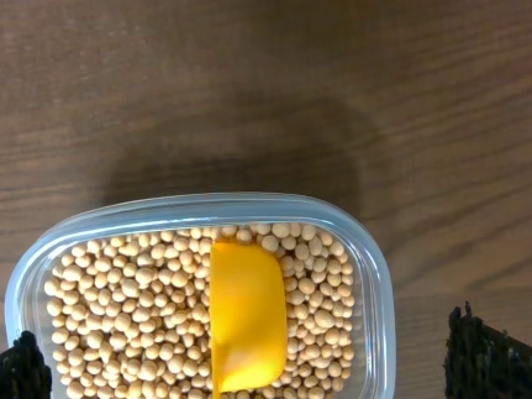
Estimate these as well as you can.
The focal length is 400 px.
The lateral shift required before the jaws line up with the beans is 0.048 m left.
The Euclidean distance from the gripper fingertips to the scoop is 0.070 m.
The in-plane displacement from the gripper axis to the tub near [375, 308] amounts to 0.059 m right and 0.031 m down.
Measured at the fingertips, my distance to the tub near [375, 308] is 0.093 m.
